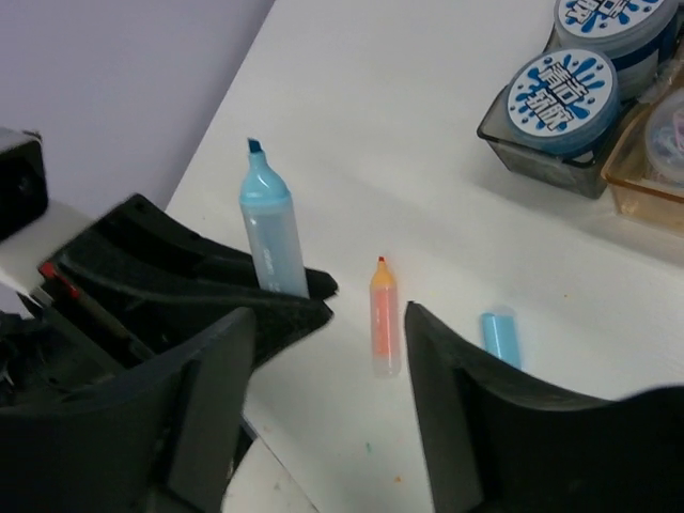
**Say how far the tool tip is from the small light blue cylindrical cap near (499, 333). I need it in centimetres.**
Something like 19.3 cm.

